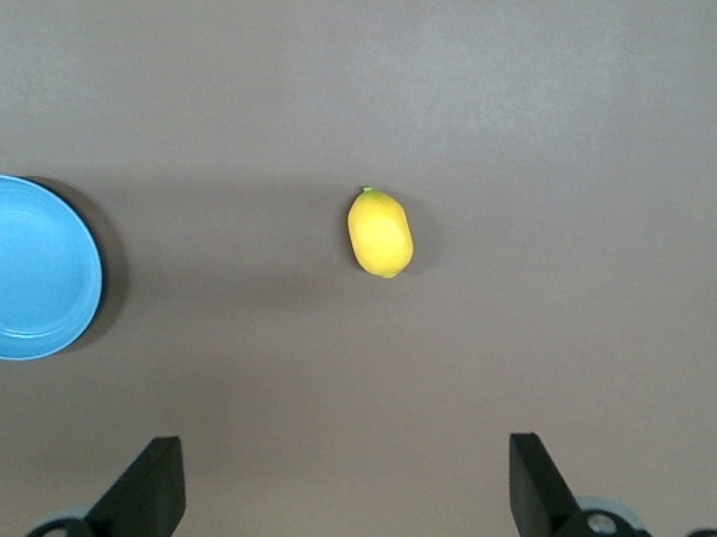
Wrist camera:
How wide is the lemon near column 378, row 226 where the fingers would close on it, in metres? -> My estimate is 0.059 m.
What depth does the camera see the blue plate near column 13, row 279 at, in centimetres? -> It's about 58.6 cm away.
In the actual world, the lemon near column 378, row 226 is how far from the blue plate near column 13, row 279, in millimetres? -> Around 398 mm, point to point.
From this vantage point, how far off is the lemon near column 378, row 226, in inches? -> Somewhere near 20.9 in.
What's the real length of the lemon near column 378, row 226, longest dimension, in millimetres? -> close to 91 mm
